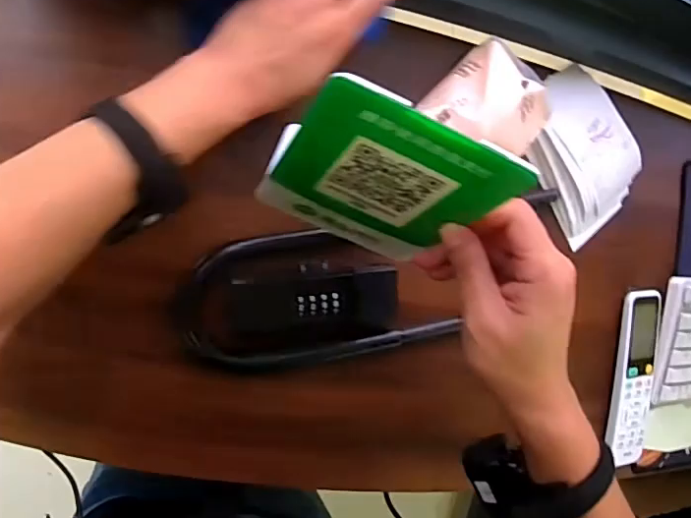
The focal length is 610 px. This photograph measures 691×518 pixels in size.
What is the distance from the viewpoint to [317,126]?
29.5cm

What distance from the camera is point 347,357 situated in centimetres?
46.8

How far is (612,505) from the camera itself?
349 millimetres

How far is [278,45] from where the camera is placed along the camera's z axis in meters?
0.37

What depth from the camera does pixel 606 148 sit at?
52.5cm

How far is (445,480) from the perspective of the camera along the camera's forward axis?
1.707ft

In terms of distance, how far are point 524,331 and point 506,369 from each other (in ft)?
0.08

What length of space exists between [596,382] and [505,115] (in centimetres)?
29.3

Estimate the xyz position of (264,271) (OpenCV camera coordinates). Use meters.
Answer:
(-0.058, 0.009, 0.435)

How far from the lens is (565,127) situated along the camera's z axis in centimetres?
50.9

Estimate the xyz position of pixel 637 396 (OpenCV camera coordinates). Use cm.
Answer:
(30.1, 14.8, 55.6)

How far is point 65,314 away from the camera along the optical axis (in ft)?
1.30

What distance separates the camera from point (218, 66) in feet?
1.19

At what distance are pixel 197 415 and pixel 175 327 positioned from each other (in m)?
0.07

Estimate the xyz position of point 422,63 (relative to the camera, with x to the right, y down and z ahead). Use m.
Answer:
(0.067, -0.157, 0.477)
